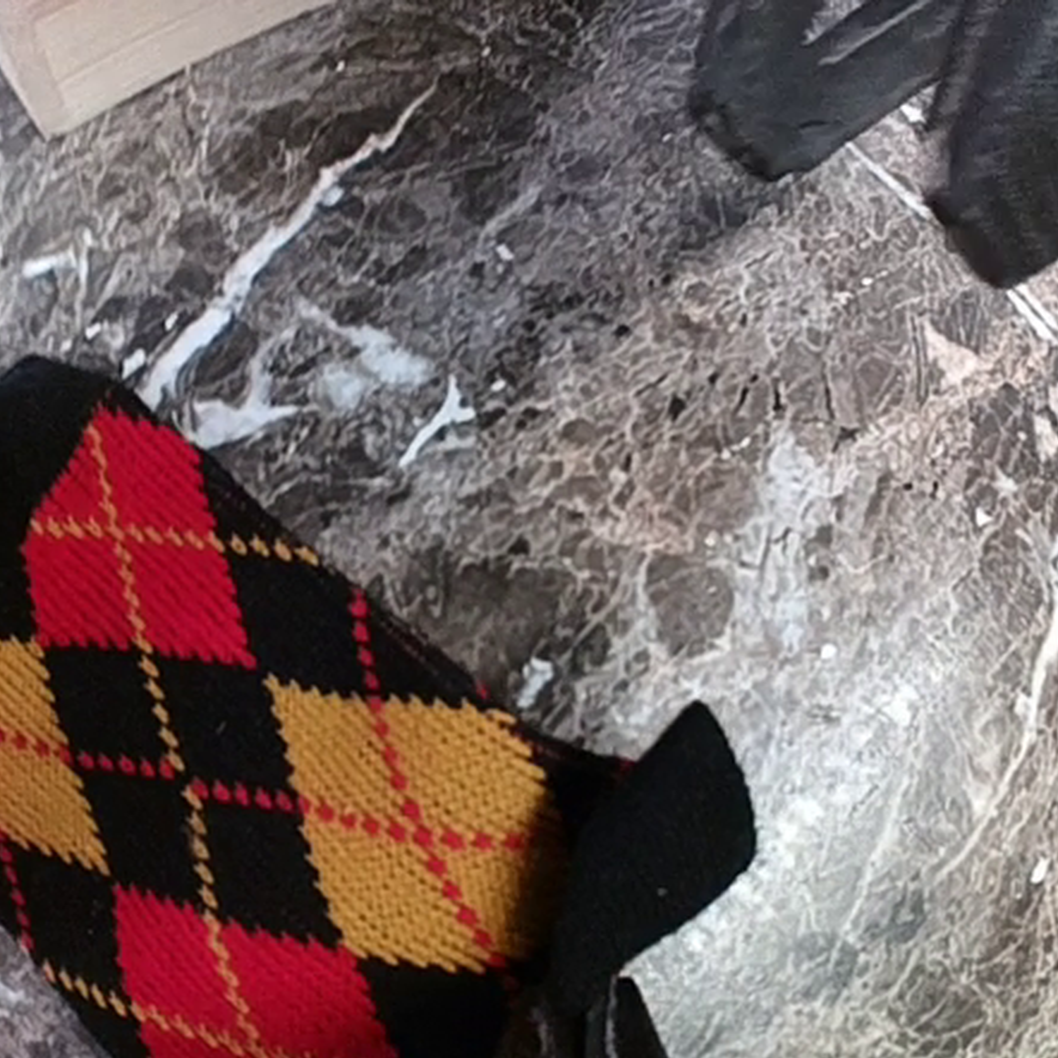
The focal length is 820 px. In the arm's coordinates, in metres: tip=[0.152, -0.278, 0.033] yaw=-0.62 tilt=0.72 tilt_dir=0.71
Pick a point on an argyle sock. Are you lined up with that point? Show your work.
Argyle sock: pixel (290, 867)
Spot straight below the gripper: (542, 967)
Error right in the image ≈ -0.035 m
Error up in the image ≈ 0.017 m
Image right, in the arm's axes = (cos(yaw), sin(yaw)) = (cos(-0.62), sin(-0.62)) = (0.814, -0.581)
Image up, in the arm's axes = (-sin(yaw), cos(yaw)) = (0.581, 0.814)
Move = error right · image right + error up · image up = -0.035 · (0.814, -0.581) + 0.017 · (0.581, 0.814) = (-0.019, 0.034) m
Target = tip + move = (0.152, -0.278) + (-0.019, 0.034) = (0.133, -0.244) m
Length of the move = √((-0.019)² + 0.034²) = 0.039 m
Lined up (within 0.02 m)? 0.039 ≥ 0.02, so no
